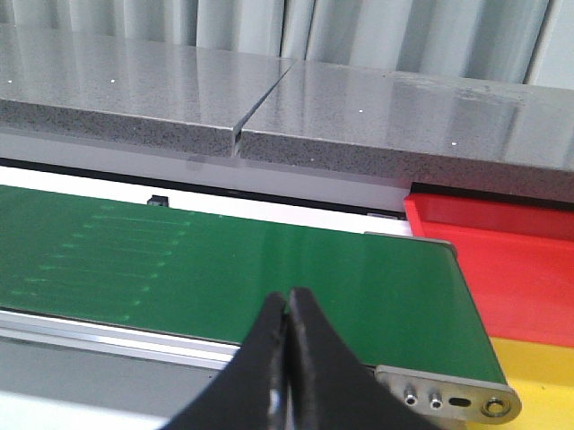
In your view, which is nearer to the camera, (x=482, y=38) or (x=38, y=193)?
(x=38, y=193)

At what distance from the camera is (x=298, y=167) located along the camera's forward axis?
542mm

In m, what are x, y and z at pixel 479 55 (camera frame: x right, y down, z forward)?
(0.483, -0.370, 1.101)

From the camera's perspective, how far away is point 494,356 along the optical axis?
26.7 cm

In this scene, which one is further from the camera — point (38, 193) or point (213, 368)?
point (38, 193)

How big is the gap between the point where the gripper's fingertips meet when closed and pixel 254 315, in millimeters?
168

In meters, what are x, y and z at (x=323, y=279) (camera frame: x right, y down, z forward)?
(0.028, 0.054, 0.319)

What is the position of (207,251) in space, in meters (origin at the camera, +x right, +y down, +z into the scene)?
(-0.059, 0.036, 0.338)

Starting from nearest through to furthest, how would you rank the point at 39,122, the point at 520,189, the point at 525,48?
the point at 520,189, the point at 39,122, the point at 525,48

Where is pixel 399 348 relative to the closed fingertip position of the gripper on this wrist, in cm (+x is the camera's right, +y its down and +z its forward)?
(6.6, 5.4, 14.9)

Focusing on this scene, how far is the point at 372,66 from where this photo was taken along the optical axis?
3.703 feet

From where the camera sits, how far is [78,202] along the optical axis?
1.267 feet

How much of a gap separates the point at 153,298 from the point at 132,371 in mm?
44

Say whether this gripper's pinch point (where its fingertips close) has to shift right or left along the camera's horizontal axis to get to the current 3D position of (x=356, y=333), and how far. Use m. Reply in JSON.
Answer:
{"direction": "right", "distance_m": 0.042}

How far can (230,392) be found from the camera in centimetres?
7.0

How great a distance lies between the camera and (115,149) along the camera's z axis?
0.572 meters

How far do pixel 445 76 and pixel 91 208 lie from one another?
98.5 cm

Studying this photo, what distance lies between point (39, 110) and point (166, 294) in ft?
1.279

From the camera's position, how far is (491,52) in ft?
3.577

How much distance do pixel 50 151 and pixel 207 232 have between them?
0.347 metres

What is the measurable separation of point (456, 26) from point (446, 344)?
992 mm

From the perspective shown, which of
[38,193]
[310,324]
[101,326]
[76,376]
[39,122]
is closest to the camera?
[310,324]

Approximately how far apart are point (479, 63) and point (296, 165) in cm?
80.0

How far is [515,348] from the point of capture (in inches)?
13.21

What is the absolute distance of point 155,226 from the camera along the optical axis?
362 millimetres

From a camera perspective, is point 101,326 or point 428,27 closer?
point 101,326

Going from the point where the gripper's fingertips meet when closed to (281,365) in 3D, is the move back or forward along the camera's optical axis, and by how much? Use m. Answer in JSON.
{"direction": "back", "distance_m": 0.036}
